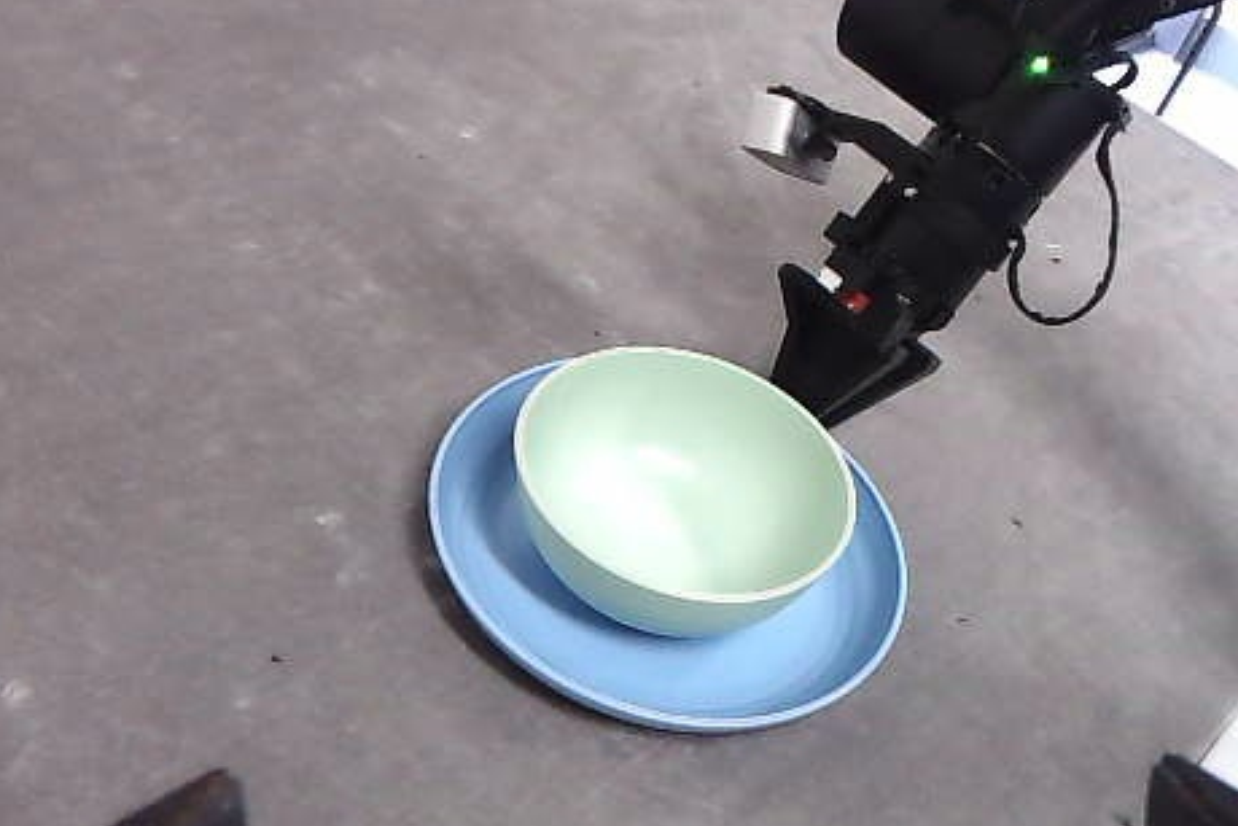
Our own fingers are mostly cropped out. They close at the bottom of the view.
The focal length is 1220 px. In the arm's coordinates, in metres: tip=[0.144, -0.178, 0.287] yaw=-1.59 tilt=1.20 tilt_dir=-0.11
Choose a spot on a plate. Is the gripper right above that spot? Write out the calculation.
Plate: at (507, 598)
Spot straight below the gripper: below the picture
Error right in the picture ≈ -0.019 m
Error up in the picture ≈ 0.252 m
Picture right, in the arm's axes = (cos(yaw), sin(yaw)) = (cos(-1.59), sin(-1.59)) = (-0.019, -1.000)
Picture up, in the arm's axes = (-sin(yaw), cos(yaw)) = (1.000, -0.019)
Move = error right × picture right + error up × picture up = -0.019 × (-0.019, -1.000) + 0.252 × (1.000, -0.019) = (0.252, 0.014) m
New position = tip + move = (0.144, -0.178) + (0.252, 0.014) = (0.396, -0.164) m
Length of the move = √(0.252² + 0.014²) = 0.252 m
Lined up (within 0.02 m)? 0.252 ≥ 0.02, so no
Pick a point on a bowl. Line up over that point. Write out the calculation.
Bowl: at (682, 485)
Spot straight below the gripper: below the picture
Error right in the picture ≈ 0.049 m
Error up in the picture ≈ 0.335 m
Picture right, in the arm's axes = (cos(yaw), sin(yaw)) = (cos(-1.59), sin(-1.59)) = (-0.019, -1.000)
Picture up, in the arm's axes = (-sin(yaw), cos(yaw)) = (1.000, -0.019)
Move = error right × picture right + error up × picture up = 0.049 × (-0.019, -1.000) + 0.335 × (1.000, -0.019) = (0.334, -0.055) m
New position = tip + move = (0.144, -0.178) + (0.334, -0.055) = (0.478, -0.233) m
Length of the move = √(0.334² + (-0.055)²) = 0.338 m
Lined up before the move (within 0.02 m)? 0.338 ≥ 0.02, so no
